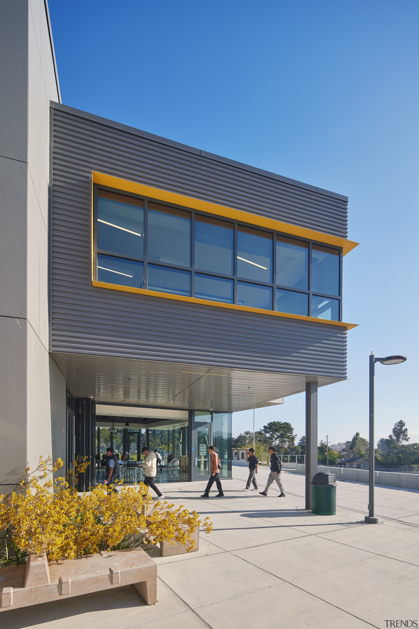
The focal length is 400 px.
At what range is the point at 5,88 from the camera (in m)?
5.43

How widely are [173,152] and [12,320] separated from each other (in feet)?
17.2

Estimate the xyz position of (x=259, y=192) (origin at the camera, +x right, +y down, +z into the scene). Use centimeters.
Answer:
(119, -286, 945)

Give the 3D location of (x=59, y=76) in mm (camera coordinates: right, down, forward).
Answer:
(-3226, -5120, 8648)

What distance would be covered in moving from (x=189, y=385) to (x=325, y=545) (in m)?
5.63

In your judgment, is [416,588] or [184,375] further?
[184,375]

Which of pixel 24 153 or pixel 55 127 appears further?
pixel 55 127

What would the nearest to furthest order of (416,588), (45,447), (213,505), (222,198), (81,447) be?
(416,588) < (45,447) < (222,198) < (213,505) < (81,447)

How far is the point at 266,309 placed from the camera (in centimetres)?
927

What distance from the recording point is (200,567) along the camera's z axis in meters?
5.71

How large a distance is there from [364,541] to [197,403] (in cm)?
997

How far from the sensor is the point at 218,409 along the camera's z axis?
62.7 ft

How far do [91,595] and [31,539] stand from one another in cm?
110

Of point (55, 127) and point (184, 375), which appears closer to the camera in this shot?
point (55, 127)

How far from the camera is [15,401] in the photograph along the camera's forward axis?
5.00 meters

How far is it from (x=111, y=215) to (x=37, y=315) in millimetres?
2797

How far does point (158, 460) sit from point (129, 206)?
55.6 ft

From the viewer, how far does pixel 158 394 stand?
1395cm

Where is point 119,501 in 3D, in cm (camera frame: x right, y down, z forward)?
(-117, 242, 522)

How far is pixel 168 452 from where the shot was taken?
2220 centimetres

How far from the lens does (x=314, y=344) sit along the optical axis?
32.0 ft

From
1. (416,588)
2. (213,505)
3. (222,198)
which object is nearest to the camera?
(416,588)

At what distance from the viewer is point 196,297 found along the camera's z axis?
8.48 metres
